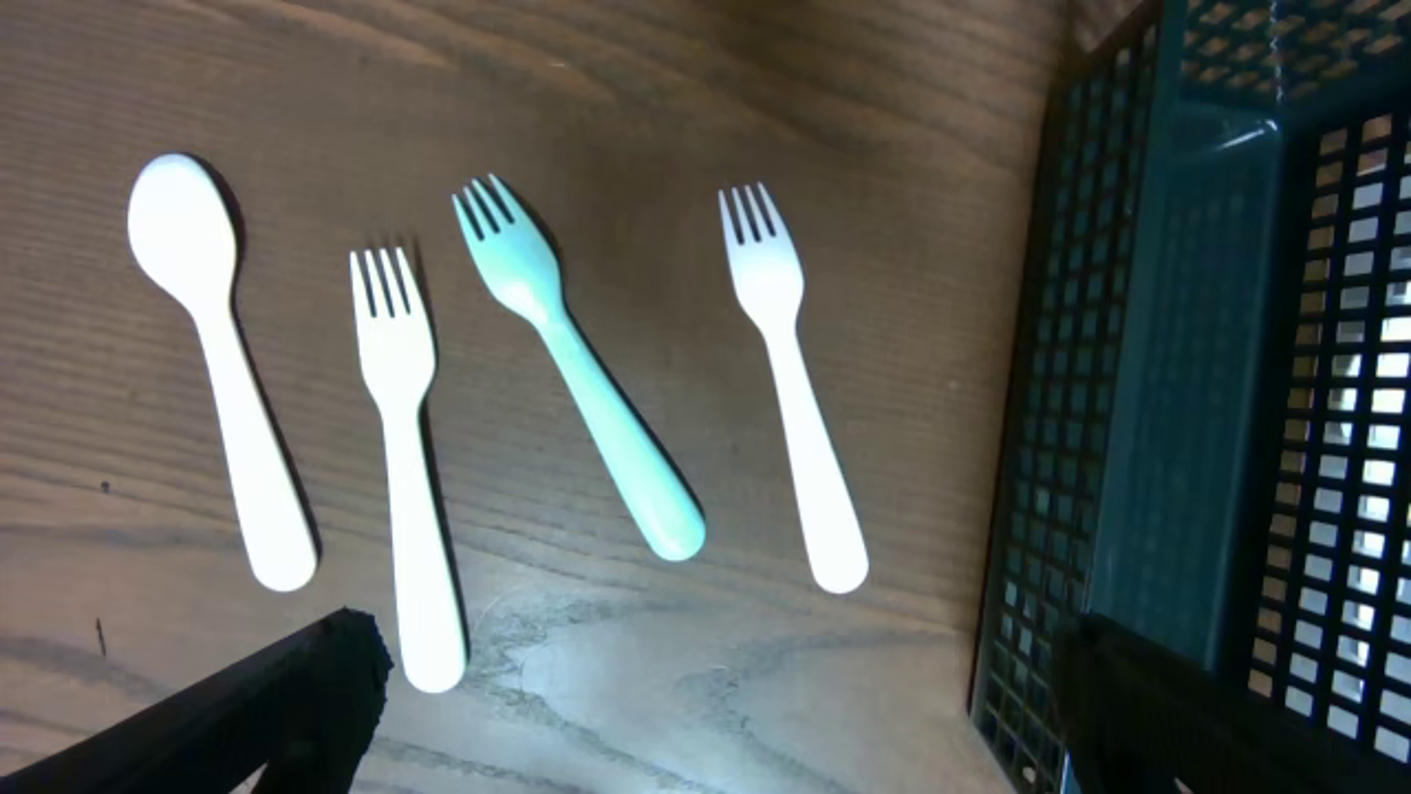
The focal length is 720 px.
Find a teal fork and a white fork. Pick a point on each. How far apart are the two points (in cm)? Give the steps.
Teal fork: at (512, 252), depth ≈ 25.5 cm
White fork: at (393, 329), depth ≈ 25.9 cm
Gap in the image plane ≈ 5.2 cm
Depth gap = 25.9 - 25.5 = 0.4 cm
Straight-line distance = √(gap in the image plane² + depth gap²) = √(5.2² + 0.4²) = 5.2 cm
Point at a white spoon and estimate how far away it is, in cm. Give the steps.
Pixel: (179, 221)
Edges: (156, 160), (298, 587)
Size in the image = √((298 - 156)² + (587 - 160)²) = 450 px
True size ≈ 16.0 cm
Distance from the camera = focal length × true size / size in the image = 720 × 16.0 / 450 = 25.6 cm
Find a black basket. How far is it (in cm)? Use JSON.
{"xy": [1202, 497], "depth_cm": 28.8}
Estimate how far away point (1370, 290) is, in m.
0.25
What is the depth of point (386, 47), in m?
0.26
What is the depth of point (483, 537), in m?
0.27
